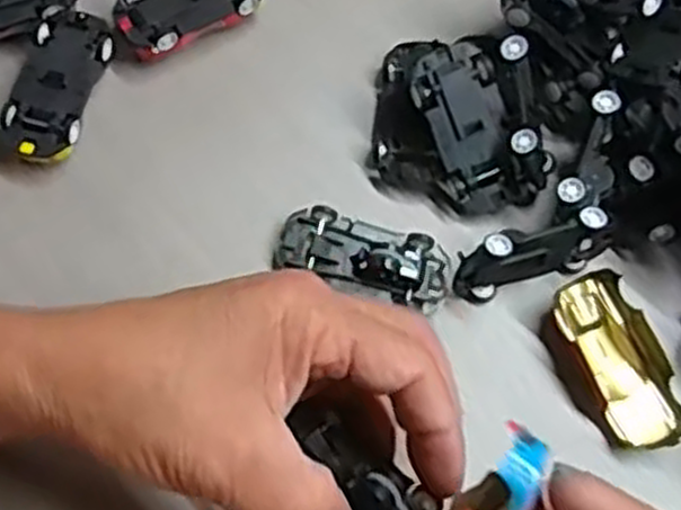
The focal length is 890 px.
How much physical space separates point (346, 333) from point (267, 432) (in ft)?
0.12

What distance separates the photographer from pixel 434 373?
0.888 ft

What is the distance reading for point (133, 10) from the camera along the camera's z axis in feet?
1.16

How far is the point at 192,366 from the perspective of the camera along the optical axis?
0.24m

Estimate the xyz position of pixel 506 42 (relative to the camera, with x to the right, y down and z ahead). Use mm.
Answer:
(64, -83, 352)

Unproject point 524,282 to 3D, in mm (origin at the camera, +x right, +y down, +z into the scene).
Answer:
(71, 10, 358)

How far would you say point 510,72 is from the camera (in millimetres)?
353

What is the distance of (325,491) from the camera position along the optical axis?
0.834ft

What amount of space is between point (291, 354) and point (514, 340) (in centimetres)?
12.8

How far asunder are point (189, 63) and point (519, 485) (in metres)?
0.22

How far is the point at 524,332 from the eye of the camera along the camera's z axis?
0.35m

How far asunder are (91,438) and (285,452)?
53mm

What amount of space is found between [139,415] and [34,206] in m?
0.14

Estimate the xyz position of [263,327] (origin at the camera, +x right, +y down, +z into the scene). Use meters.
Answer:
(-0.022, 0.020, 0.250)

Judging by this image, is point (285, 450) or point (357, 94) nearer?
point (285, 450)

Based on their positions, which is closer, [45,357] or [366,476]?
[45,357]

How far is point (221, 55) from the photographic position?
368mm

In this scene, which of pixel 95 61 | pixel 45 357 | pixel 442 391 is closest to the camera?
pixel 45 357

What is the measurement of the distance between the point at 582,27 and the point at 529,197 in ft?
0.23

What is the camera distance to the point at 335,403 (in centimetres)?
29.7

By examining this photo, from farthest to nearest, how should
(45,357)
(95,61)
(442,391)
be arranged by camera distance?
(95,61) → (442,391) → (45,357)

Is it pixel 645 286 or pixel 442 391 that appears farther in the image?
pixel 645 286

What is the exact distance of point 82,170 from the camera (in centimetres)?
34.3
